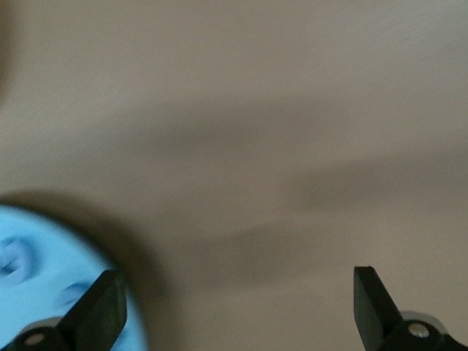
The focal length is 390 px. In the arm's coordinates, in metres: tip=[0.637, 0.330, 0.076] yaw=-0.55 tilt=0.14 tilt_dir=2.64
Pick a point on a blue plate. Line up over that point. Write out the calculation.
Blue plate: pixel (4, 301)
Going straight down, the gripper lands at: (265, 213)
Gap right in the picture ≈ -0.186 m
Gap up in the picture ≈ -0.070 m
Picture right, in the arm's axes = (cos(yaw), sin(yaw)) = (cos(-0.55), sin(-0.55)) = (0.853, -0.523)
Picture up, in the arm's axes = (-sin(yaw), cos(yaw)) = (0.523, 0.853)
Move = gap right × picture right + gap up × picture up = -0.186 × (0.853, -0.523) + (-0.070) × (0.523, 0.853) = (-0.195, 0.038) m
Goal = tip + move = (0.637, 0.330) + (-0.195, 0.038) = (0.442, 0.368) m
Distance to move = √((-0.195)² + 0.038²) = 0.199 m
Lined up to begin with (within 0.02 m)? 0.199 ≥ 0.02, so no
